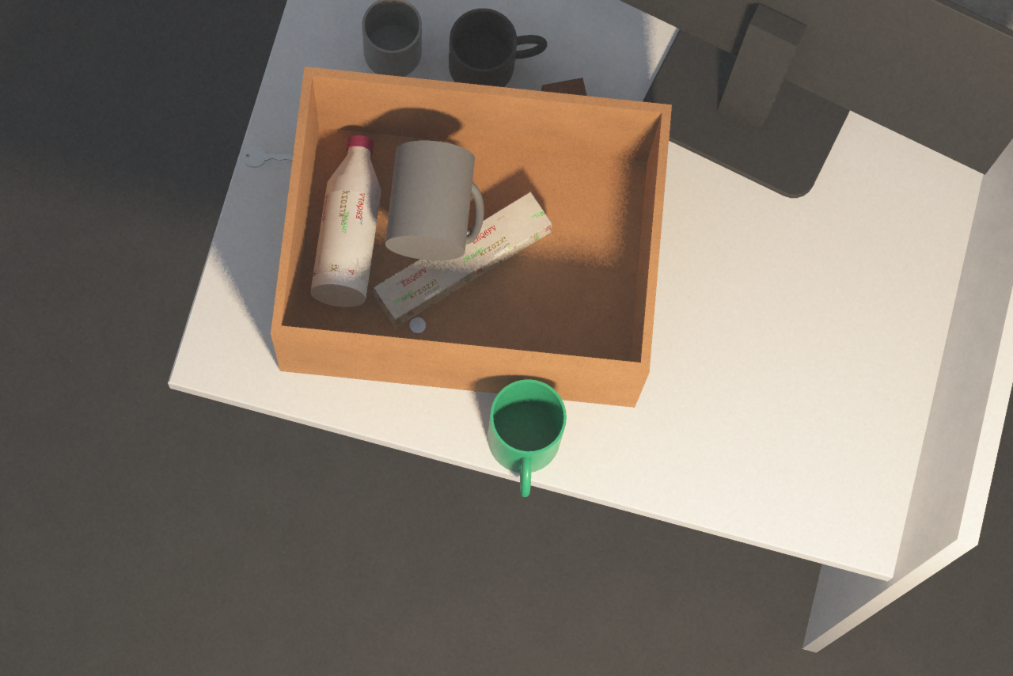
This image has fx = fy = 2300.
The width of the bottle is 6cm.
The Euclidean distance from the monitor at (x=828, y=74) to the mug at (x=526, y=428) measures 51cm.
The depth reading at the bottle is 254cm.
